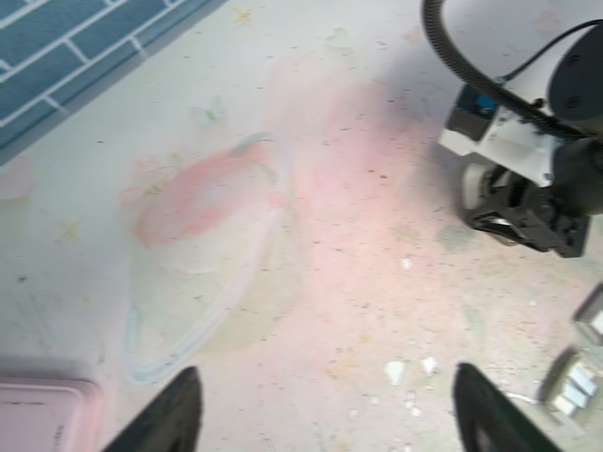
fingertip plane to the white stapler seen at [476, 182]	229 mm.
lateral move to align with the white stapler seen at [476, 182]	157 mm to the right.
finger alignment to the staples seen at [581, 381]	253 mm to the right / 200 mm down.
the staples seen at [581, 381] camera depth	307 mm.
